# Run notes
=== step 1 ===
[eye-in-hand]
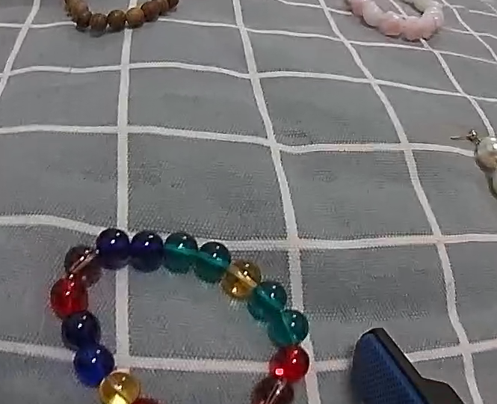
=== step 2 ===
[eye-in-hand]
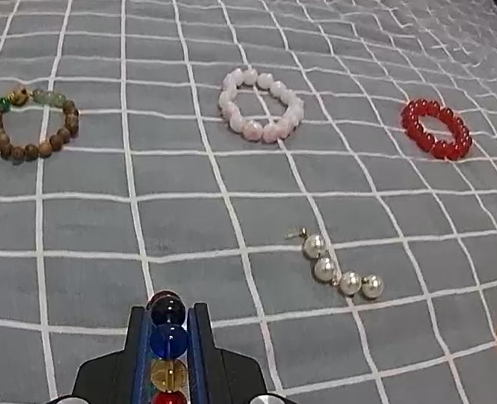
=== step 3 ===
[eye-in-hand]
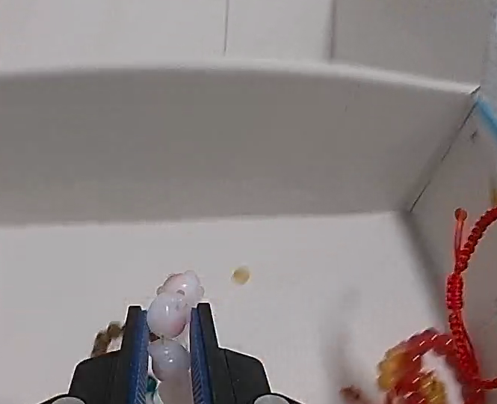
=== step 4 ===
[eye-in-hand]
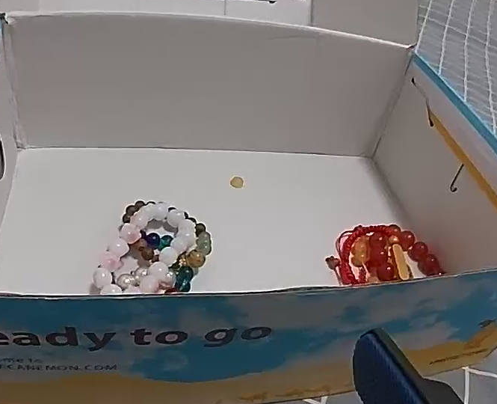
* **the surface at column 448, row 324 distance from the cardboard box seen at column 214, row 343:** 12.4 cm.
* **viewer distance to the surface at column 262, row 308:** 15.9 cm.
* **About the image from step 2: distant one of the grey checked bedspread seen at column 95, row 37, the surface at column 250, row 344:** The grey checked bedspread seen at column 95, row 37.
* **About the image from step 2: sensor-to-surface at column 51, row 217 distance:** 21.2 cm.
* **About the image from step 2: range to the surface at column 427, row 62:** 48.0 cm.
